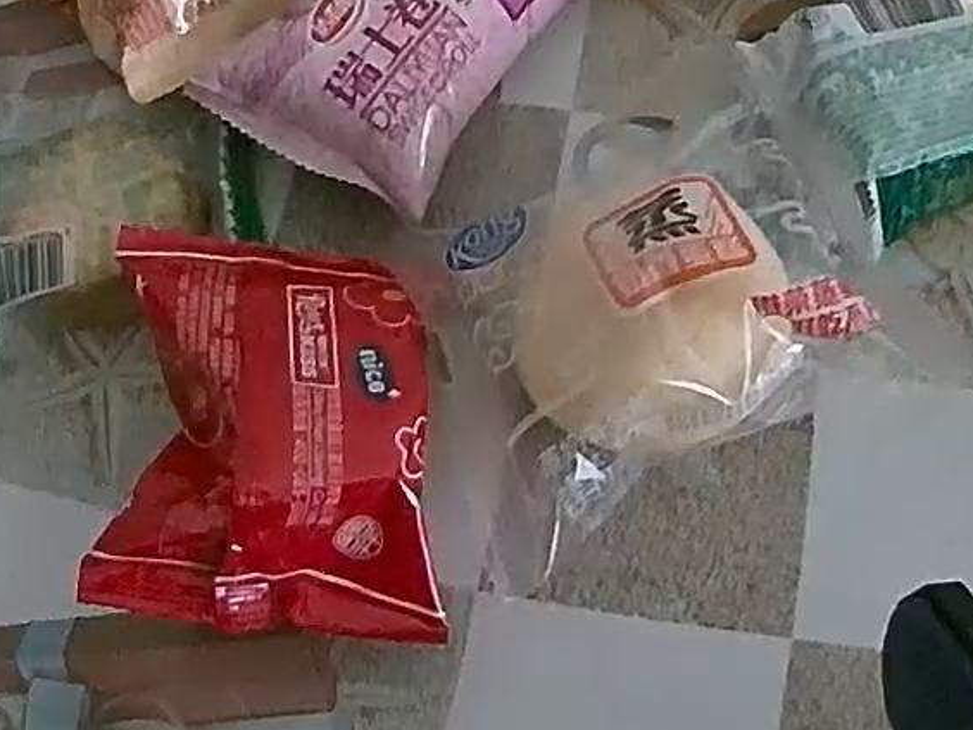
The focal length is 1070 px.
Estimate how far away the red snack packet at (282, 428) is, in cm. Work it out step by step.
True size ≈ 7.5 cm
Edges: (259, 631), (303, 253)
Apparent size = √((303 - 259)² + (631 - 253)²) = 381 px
Distance from the camera = focal length · true size / apparent size = 1070 · 7.5 / 381 = 21.1 cm
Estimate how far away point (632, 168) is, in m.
0.26
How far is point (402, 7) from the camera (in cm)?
24.5
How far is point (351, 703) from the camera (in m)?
0.21
